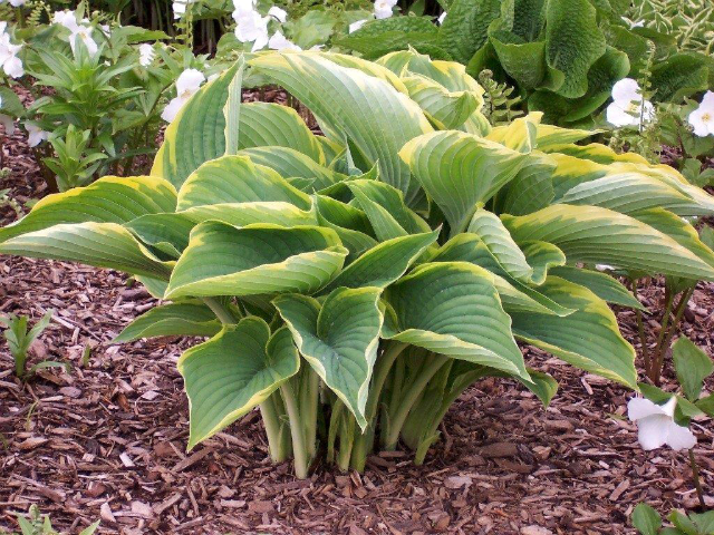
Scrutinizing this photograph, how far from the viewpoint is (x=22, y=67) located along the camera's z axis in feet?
10.8

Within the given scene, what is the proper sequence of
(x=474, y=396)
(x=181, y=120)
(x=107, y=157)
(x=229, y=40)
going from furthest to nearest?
(x=229, y=40) → (x=107, y=157) → (x=474, y=396) → (x=181, y=120)

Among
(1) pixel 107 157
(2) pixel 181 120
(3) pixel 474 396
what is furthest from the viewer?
(1) pixel 107 157

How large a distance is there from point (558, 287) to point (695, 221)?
1.02 m

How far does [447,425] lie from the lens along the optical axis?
250 cm

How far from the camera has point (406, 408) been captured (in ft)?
7.30

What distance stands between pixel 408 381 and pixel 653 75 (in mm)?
2083

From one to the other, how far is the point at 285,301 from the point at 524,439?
0.94 m

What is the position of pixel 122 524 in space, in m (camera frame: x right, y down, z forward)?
(-0.52, 0.56, 2.11)

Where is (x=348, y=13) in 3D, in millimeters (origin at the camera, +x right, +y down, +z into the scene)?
(-37, -1134, 4285)

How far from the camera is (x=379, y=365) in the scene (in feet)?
6.82

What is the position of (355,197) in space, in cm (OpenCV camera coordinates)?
(0, -14, 190)

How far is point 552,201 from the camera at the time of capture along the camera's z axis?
212 centimetres

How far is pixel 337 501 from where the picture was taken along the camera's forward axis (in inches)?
85.0

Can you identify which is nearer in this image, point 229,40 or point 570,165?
point 570,165

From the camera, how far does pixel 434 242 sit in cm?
201

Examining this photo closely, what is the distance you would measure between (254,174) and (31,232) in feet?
1.43

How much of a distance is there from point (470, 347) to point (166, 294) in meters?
0.54

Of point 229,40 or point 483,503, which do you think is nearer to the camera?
point 483,503

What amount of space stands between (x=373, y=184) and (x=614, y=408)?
1.20 m

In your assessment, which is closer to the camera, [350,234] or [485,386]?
[350,234]

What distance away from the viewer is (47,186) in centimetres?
354

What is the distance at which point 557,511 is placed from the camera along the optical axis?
2.23m
